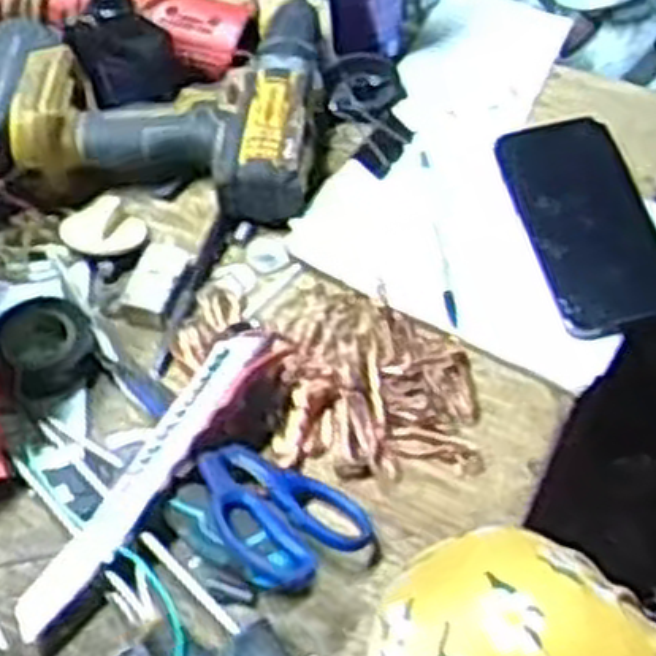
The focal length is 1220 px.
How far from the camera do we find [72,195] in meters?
0.822

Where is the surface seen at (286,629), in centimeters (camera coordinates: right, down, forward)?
(-2.1, 15.5, 64.6)

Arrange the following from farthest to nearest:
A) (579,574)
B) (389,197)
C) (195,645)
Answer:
(389,197) → (195,645) → (579,574)

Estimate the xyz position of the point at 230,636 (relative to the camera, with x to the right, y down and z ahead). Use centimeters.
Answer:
(-4.8, 15.4, 63.1)

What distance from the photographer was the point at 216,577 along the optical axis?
2.144ft

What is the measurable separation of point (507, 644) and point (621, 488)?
1.420 ft

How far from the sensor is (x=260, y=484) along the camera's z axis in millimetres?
664

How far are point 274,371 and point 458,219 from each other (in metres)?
0.155

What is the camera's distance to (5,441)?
0.701m

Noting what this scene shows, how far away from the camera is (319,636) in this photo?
639 millimetres

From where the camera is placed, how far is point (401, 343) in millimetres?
722

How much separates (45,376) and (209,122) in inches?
7.47

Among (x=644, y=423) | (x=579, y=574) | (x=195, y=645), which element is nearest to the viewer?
(x=579, y=574)

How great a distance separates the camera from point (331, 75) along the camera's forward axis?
0.840m

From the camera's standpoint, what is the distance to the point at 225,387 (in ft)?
2.213

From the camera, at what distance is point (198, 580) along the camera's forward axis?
653 mm

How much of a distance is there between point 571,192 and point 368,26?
198mm

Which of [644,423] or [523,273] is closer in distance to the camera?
[523,273]

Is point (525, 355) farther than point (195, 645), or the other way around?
point (525, 355)

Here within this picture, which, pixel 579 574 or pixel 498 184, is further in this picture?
pixel 498 184

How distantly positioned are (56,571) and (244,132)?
290mm

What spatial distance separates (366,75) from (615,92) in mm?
174

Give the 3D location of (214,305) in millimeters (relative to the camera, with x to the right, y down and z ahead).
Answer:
(-69, -14, 752)
